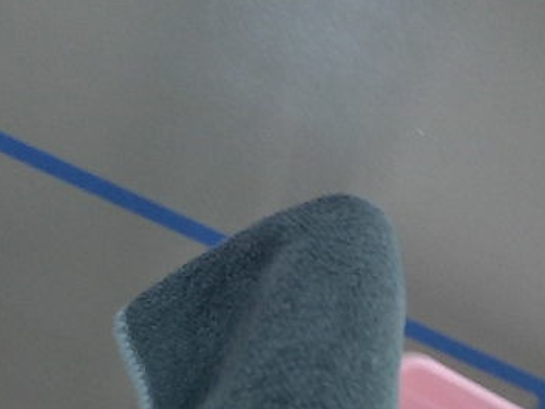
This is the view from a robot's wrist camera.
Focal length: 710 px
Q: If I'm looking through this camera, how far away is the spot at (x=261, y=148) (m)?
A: About 0.414m from the camera.
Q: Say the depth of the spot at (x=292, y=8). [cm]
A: Around 42.7cm.
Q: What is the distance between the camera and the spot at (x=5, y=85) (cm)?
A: Around 39.6cm.
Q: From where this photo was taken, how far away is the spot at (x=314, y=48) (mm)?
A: It's 426mm away.
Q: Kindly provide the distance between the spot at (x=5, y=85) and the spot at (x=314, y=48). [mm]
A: My estimate is 175mm.
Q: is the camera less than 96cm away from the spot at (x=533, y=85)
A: Yes
